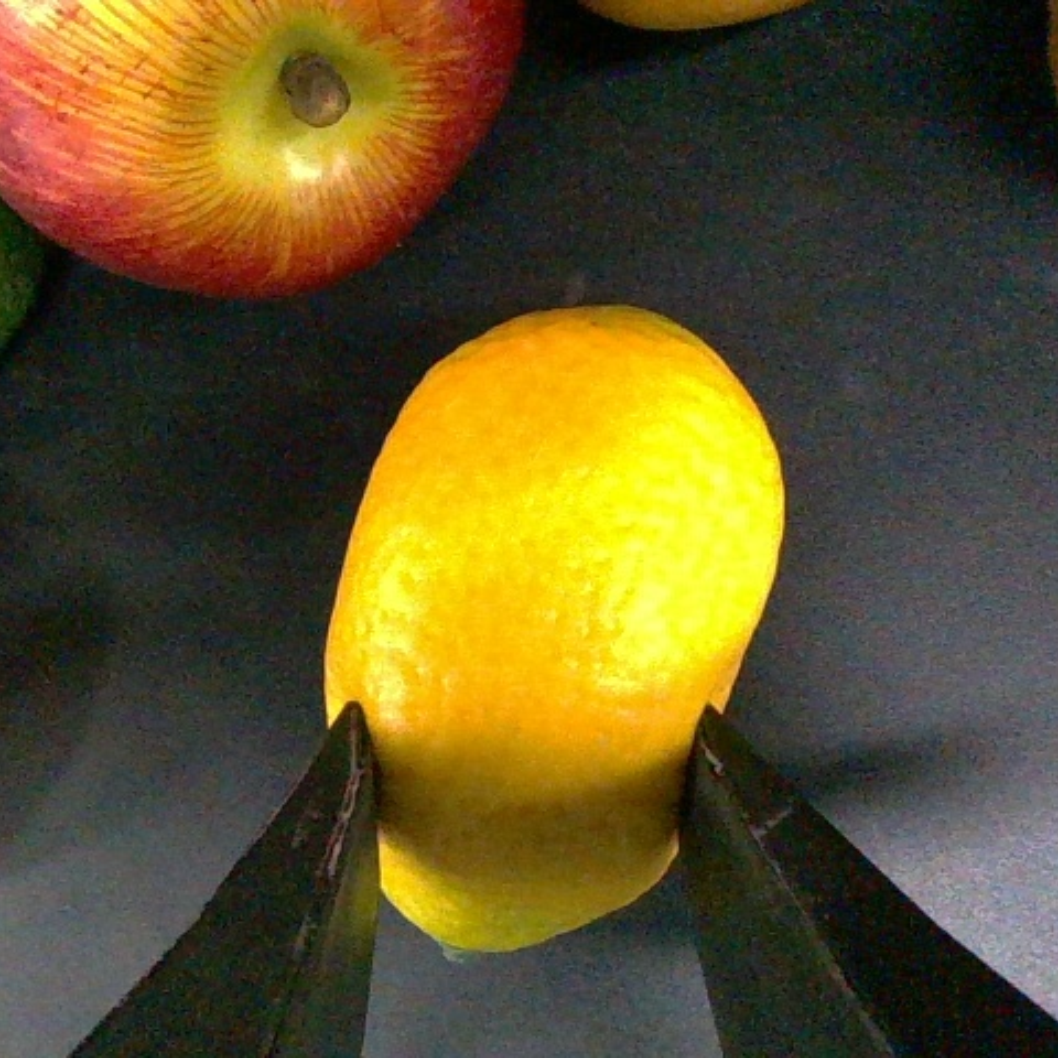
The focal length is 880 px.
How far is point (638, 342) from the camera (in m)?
0.095
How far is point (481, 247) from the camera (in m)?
0.144
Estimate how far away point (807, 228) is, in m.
0.135
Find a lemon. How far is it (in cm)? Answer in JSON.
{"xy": [547, 618], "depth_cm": 8.4}
